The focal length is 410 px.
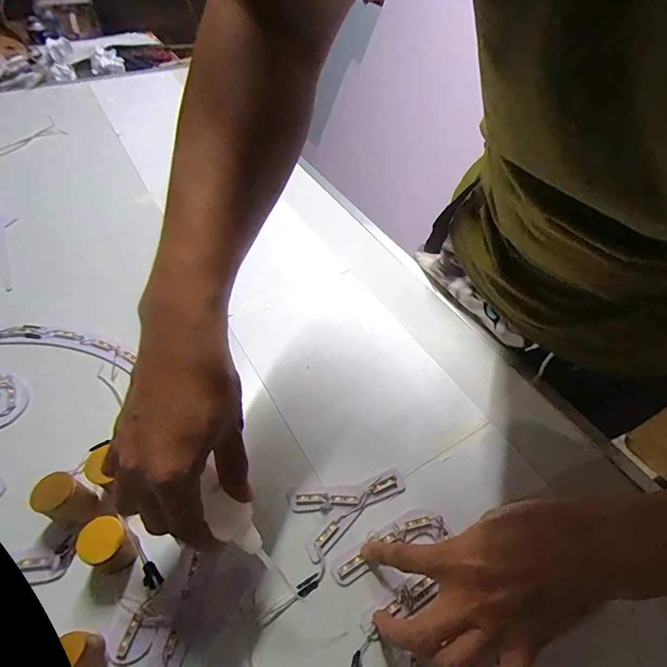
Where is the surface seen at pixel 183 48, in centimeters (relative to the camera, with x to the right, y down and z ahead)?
(-43.6, -82.9, 120.6)

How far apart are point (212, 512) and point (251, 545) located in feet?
0.125

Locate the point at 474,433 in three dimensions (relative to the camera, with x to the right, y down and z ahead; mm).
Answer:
(150, 106, 440)

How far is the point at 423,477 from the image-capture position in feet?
1.344

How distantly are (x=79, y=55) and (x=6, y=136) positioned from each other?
432 mm

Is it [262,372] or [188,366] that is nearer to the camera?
[188,366]

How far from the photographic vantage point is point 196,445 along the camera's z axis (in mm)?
249

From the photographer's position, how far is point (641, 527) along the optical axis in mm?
271

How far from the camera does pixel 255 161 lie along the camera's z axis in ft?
0.918

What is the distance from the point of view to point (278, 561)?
1.165 ft

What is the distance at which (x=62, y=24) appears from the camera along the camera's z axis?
133.4cm

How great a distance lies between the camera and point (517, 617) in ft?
0.898

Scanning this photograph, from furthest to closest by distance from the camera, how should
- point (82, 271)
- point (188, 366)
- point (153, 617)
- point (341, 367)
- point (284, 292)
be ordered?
1. point (82, 271)
2. point (284, 292)
3. point (341, 367)
4. point (153, 617)
5. point (188, 366)

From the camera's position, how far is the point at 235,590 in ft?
1.116

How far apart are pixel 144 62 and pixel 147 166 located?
0.339 meters

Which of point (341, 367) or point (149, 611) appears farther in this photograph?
point (341, 367)

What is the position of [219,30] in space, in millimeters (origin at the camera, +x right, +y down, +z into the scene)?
(-77, -205, 280)

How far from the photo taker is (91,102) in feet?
2.871

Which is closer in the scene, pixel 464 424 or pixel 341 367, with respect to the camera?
pixel 464 424

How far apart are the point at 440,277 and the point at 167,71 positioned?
0.953m

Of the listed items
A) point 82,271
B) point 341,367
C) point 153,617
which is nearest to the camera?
point 153,617

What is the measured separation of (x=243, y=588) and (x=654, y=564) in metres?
0.296

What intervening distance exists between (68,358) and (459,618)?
465mm
